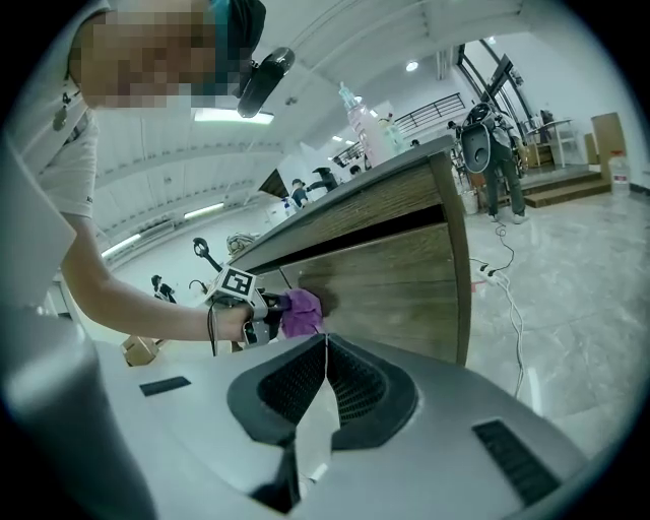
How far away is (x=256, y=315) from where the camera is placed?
10.08 inches

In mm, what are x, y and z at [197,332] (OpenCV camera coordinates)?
(-215, 122, 199)

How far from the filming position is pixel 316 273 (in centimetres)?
31.9

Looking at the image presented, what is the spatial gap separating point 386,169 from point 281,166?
433.4 centimetres

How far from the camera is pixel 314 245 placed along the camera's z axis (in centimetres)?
27.8

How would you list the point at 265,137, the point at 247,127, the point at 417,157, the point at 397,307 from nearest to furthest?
the point at 417,157 < the point at 397,307 < the point at 247,127 < the point at 265,137

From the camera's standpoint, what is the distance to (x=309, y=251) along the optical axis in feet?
0.992

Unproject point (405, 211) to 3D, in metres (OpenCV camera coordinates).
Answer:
(0.095, -0.057, 0.167)

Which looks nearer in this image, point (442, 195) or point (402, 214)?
point (442, 195)

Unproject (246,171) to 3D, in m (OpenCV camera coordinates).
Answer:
(-2.116, -2.349, 3.486)

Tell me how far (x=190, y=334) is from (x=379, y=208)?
0.352 m

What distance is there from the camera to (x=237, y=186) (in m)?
3.836

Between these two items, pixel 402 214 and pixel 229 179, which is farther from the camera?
pixel 229 179

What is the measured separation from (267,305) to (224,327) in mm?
95

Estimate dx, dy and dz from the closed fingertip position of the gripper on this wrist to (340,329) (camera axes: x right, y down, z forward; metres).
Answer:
(0.044, 0.123, 0.261)

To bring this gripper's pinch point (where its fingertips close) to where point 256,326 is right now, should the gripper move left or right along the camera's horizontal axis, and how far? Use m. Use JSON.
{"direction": "left", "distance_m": 0.120}

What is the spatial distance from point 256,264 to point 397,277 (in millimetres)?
399

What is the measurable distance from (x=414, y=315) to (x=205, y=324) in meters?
0.350

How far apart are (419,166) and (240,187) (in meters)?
5.020

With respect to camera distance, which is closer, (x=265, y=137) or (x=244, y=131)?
(x=244, y=131)

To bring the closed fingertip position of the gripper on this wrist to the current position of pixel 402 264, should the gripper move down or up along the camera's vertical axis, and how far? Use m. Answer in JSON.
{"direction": "up", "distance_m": 0.046}

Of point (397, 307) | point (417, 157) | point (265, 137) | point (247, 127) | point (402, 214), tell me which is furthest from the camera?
point (265, 137)

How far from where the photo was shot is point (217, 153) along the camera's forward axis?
2098 mm

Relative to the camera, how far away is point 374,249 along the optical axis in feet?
0.718

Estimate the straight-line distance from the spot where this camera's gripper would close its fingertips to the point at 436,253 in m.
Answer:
0.170

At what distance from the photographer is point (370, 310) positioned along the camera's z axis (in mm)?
280

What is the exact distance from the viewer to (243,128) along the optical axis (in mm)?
2015
